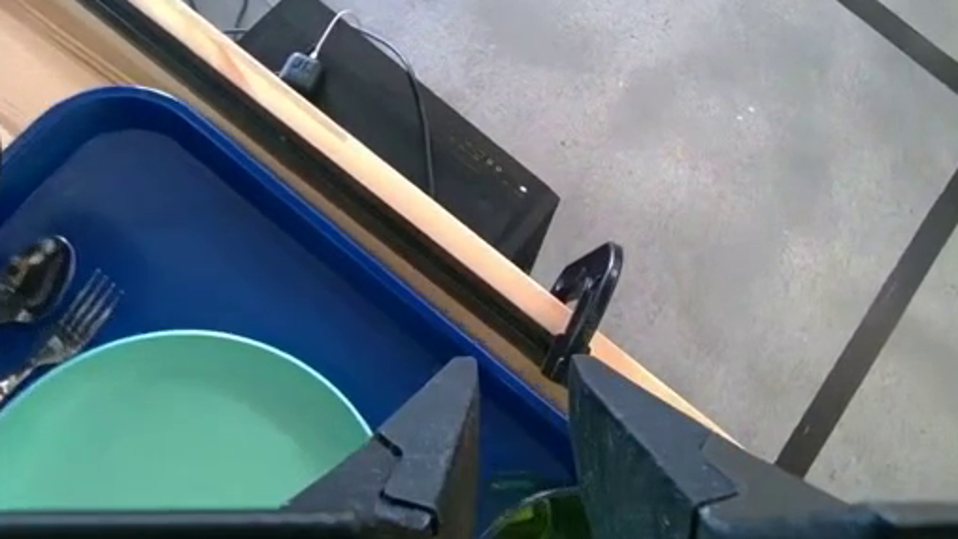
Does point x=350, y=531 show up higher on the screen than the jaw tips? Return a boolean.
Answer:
false
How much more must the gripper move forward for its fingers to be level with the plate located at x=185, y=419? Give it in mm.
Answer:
222 millimeters
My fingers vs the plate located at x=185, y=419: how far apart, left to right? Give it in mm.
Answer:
left: 186 millimeters
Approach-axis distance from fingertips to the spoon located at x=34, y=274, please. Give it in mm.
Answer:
242 millimeters
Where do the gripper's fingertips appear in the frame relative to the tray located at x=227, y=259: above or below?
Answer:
below
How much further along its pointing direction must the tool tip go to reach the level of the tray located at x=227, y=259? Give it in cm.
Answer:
28.2 centimeters
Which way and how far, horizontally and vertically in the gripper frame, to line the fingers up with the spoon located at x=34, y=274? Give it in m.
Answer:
left: 0.270 meters, down: 0.069 meters
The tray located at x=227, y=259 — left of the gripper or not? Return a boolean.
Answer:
true
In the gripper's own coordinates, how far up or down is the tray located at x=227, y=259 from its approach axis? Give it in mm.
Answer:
down: 74 millimeters
